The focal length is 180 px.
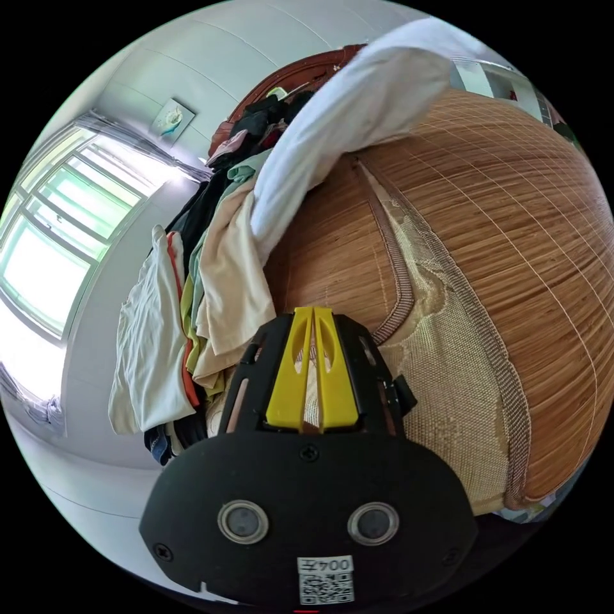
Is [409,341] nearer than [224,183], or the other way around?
[409,341]

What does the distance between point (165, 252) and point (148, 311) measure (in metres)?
0.14

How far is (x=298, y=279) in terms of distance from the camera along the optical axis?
0.26 meters

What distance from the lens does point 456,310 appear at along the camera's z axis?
0.12 m

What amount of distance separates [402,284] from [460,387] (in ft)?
0.37

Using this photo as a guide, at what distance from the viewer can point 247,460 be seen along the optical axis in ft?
0.14

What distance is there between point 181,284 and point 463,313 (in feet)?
1.48

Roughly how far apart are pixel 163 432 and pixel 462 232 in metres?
0.61

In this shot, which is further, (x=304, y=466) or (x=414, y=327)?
(x=414, y=327)

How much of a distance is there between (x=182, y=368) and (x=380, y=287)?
1.049 feet

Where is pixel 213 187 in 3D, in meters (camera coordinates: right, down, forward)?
(-0.265, -0.356, 0.393)

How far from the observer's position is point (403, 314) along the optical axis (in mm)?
152

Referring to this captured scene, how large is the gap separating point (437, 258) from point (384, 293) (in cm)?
7.1

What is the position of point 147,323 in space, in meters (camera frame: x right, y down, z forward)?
(-0.356, 0.019, 0.308)

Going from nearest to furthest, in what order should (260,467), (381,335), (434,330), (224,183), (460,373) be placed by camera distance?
(260,467)
(460,373)
(434,330)
(381,335)
(224,183)

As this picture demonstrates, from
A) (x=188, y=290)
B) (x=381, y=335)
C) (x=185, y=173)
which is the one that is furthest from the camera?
(x=185, y=173)

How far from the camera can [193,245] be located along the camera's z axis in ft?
1.19

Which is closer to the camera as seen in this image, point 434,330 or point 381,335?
point 434,330

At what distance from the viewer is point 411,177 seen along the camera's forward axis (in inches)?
8.81

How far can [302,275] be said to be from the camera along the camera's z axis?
26.0 cm

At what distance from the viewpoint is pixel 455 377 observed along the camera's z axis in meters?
0.10

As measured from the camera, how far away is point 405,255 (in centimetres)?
18.1

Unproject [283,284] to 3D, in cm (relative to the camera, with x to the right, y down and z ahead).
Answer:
(-3.7, -4.5, 27.3)
